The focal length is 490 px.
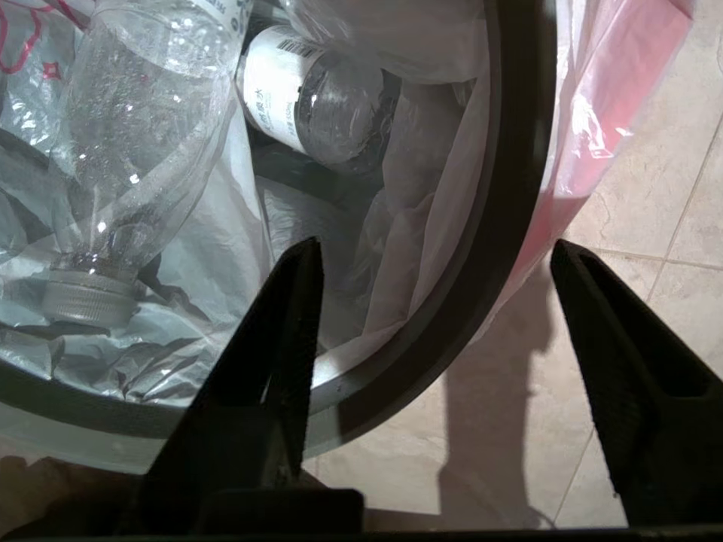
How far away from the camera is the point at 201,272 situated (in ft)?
0.65

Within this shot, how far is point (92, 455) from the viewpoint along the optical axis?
189 millimetres

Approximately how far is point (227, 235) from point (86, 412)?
8.6cm

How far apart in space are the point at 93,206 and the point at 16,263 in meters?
0.04

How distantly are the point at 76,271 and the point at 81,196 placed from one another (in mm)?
28

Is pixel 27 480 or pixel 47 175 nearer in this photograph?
pixel 47 175

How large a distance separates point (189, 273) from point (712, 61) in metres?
0.40

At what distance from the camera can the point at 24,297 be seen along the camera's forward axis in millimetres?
205

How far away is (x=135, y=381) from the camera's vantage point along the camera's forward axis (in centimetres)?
20.3

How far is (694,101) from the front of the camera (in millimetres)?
361

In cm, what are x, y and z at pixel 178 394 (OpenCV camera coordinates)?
(-7.2, 4.9, 19.9)

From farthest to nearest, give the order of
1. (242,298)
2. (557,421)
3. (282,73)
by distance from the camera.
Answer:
(557,421)
(282,73)
(242,298)

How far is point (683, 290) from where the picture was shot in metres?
0.44

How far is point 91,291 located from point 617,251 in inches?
16.26

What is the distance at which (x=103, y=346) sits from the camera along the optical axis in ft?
0.67

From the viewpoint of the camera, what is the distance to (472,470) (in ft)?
1.87

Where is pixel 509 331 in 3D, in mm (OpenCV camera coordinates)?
(150, 61, 479)

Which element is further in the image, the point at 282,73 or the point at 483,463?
the point at 483,463

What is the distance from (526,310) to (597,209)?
0.386ft

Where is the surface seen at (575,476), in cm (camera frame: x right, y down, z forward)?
(25.7, 24.8, 56.1)

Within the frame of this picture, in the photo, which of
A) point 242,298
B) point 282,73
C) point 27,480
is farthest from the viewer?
point 27,480

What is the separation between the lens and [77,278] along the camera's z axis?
0.19 m
